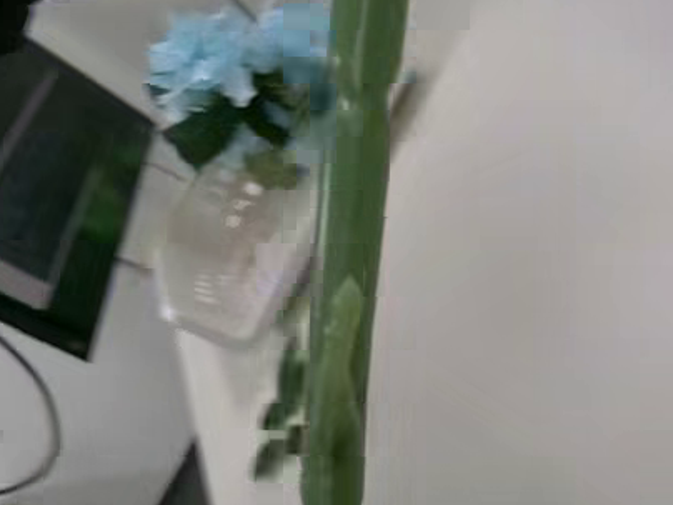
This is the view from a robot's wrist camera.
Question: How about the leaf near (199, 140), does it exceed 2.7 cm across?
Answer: yes

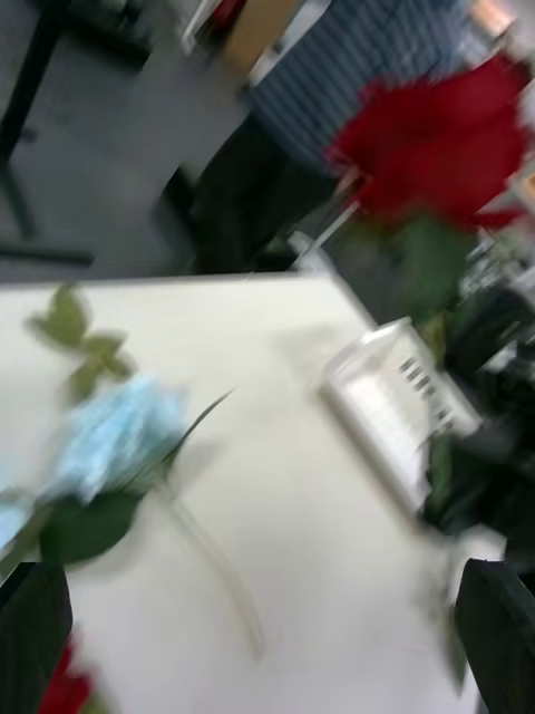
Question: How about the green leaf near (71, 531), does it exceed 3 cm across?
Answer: yes

